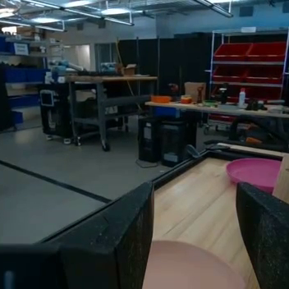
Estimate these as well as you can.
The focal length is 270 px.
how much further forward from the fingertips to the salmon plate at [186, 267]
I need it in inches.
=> 7.2 inches.
